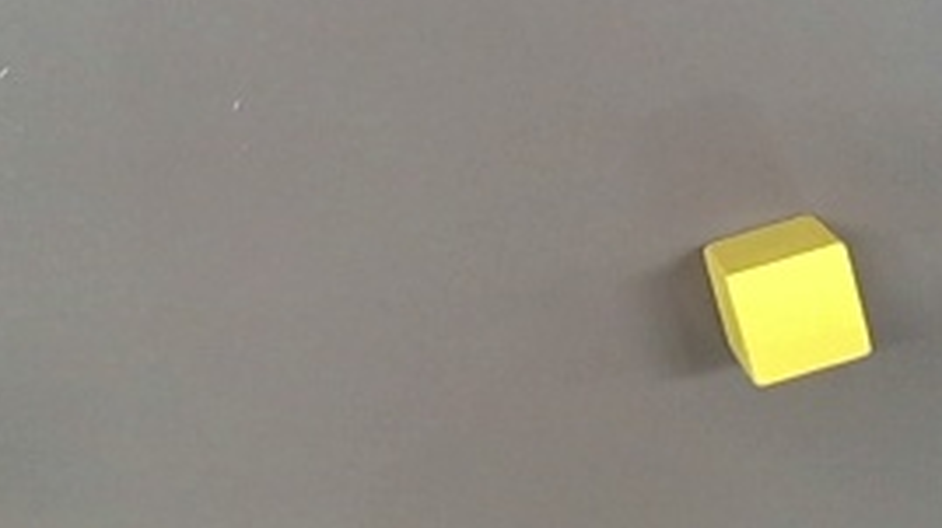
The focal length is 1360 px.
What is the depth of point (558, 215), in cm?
58.7
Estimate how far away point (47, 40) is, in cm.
57.3
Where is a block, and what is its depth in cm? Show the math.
Location: (786, 305)
Opposite edges: (767, 224), (810, 372)
Apparent size = √((810 − 767)² + (372 − 224)²) = 154 px
Actual size ≈ 6.5 cm
Depth = focal length × actual size / apparent size = 1360 × 6.5 / 154 = 57.4 cm
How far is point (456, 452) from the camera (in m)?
0.61
